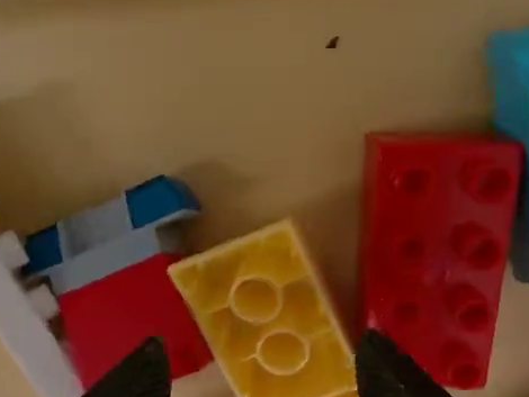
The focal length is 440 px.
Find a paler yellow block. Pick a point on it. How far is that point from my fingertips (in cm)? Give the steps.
Where the fingertips would meet: pixel (265, 356), depth ~ 9.5 cm
Paler yellow block: pixel (254, 292), depth ~ 11.0 cm
Ahead = object depth - fingertip depth = 11.0 - 9.5 = 1.5 cm
Right of the fingertips ~ -0.2 cm
Down from the fingertips ~ -1.0 cm
Total distance = sqrt(ahead**2 + right**2 + down**2) = sqrt(1.5**2 + (-0.2)**2 + (-1.0)**2) = 1.8 cm
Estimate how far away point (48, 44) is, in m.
0.12
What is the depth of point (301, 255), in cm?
10.8
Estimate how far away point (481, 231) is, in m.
0.10
